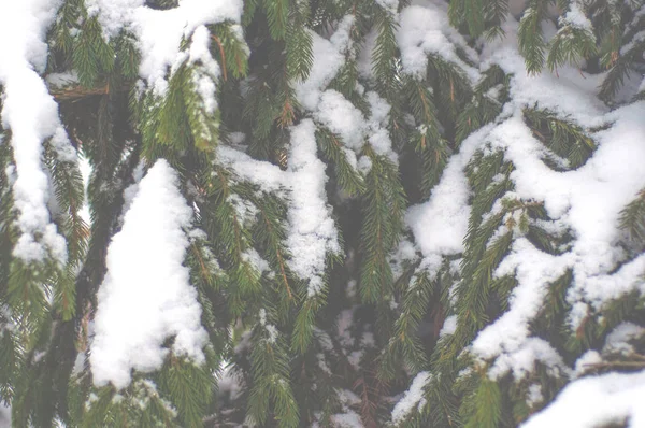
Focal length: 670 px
From the look of it, the clump of snow at (146,287) is 79 cm from the camera.
Relative to the spot at (183,368), the spot at (614,1) is further back by 14 cm.
In camera coordinates, the spot at (460,239) has a depth of 92 cm.
